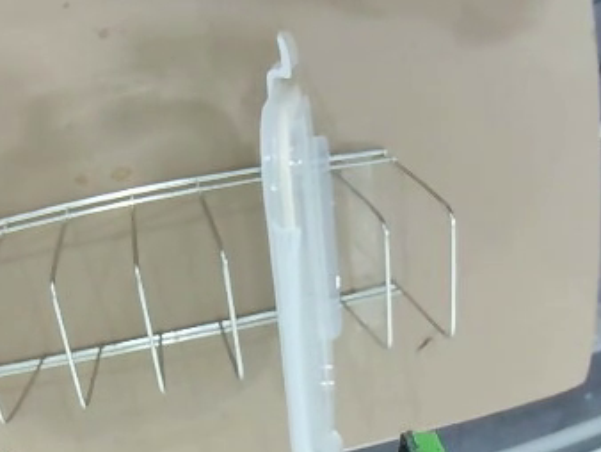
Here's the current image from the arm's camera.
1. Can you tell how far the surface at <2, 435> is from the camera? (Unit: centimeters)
37.5
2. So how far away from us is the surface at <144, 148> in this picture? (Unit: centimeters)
35.1
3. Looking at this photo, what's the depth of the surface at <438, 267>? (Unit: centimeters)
39.9
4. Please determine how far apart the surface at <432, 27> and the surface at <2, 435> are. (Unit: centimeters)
37.0
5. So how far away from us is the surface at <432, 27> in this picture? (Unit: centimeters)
36.2
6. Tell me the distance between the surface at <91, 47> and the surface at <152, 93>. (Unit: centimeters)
4.3
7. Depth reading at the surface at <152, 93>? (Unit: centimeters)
34.4
